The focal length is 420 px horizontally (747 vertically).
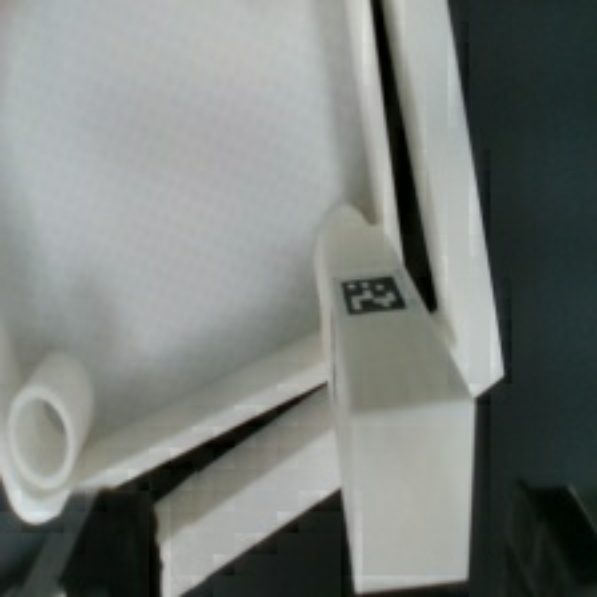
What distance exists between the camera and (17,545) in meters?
0.256

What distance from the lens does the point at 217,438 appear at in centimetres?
24.5

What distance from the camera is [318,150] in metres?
0.221

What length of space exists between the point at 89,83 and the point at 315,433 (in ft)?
0.496

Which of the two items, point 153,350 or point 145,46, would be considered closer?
point 145,46

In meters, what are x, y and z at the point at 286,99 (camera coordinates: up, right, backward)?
(0.056, -0.008, -0.215)

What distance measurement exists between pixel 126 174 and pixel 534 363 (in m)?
0.237

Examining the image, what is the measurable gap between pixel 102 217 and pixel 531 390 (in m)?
0.250

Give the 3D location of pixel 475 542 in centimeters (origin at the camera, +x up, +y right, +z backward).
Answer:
(-9.0, 11.1, -27.2)

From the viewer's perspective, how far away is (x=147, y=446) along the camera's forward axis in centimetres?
22.6

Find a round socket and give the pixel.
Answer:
(49, 427)

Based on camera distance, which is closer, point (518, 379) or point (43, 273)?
point (43, 273)

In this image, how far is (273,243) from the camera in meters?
0.229

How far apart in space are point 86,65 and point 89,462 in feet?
0.386

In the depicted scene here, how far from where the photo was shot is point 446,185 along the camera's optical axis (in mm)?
200

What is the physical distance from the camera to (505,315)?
0.798 feet

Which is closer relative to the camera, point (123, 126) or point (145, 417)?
point (123, 126)

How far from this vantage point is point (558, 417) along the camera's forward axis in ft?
0.843
